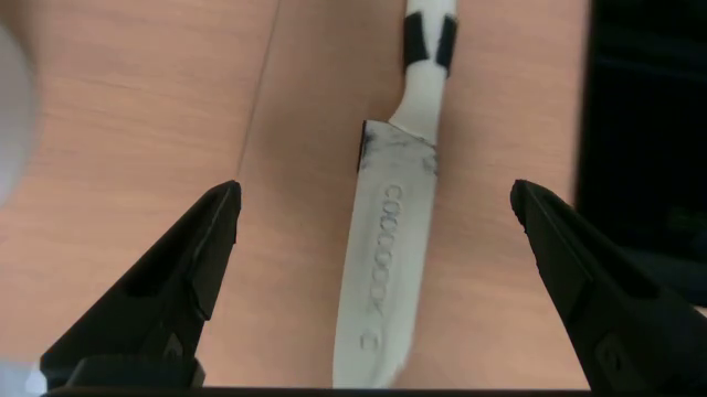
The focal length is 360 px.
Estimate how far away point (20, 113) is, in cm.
20.0
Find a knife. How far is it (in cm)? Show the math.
Pixel: (389, 232)
Endpoints: (357, 188), (433, 198)
Span in pixels = √((433 - 357)² + (198 - 188)²) = 77 px
Physical span ≈ 4.4 cm
Distance from the camera = focal length · physical span / span in pixels = 360 · 4.4 / 77 = 20.6 cm
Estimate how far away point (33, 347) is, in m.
0.185
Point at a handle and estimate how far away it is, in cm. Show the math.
Pixel: (421, 61)
Endpoints: (406, 67), (448, 73)
Span in pixels = √((448 - 406)² + (73 - 67)²) = 42 px
Physical span ≈ 2.6 cm
Distance from the camera = focal length · physical span / span in pixels = 360 · 2.6 / 42 = 22.3 cm
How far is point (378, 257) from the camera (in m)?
0.188
